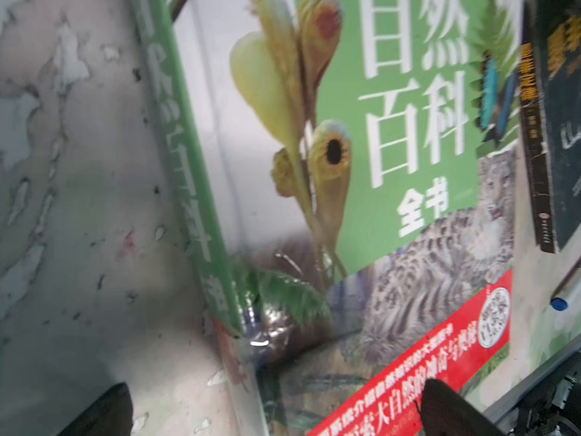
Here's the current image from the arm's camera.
Input: I want to know the distance between the gripper fingertips and the blue-capped marker near (578, 278).
Output: Around 435 mm
